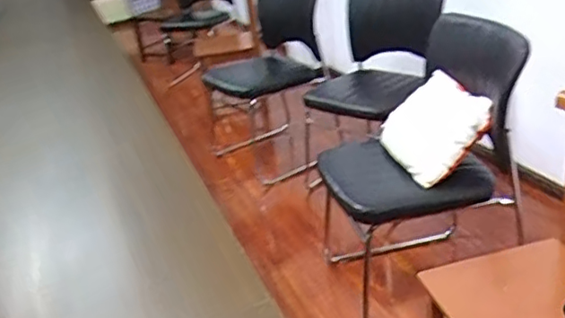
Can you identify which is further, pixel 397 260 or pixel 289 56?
pixel 289 56

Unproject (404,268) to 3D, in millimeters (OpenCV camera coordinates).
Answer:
(423, 376, 1999)

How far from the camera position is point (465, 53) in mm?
1557

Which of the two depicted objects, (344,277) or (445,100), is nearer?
(445,100)

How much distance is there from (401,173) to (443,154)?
227mm

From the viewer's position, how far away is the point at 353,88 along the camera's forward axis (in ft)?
7.851

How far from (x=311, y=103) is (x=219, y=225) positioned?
0.997 meters

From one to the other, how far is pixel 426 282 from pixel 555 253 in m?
0.303

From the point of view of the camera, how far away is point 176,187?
1279 millimetres

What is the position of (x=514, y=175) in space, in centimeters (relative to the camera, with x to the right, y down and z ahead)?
(60.3, 4.3, 150.5)

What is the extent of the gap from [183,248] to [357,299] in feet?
2.428

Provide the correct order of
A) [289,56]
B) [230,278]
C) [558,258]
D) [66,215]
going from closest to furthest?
[66,215] → [558,258] → [230,278] → [289,56]

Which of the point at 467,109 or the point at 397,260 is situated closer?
the point at 467,109

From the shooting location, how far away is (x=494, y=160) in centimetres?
150.5

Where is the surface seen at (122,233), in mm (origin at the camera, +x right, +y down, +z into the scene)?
(-344, 159, 1246)

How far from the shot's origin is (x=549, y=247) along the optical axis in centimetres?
127.4

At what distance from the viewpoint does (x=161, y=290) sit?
1467 millimetres

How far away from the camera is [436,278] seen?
1214mm

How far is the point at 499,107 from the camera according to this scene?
1.438m

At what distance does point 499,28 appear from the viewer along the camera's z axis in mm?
1513

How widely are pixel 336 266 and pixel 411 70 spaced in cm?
93.6

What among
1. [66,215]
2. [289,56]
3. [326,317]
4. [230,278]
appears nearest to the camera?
[66,215]

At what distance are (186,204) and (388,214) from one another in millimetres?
514
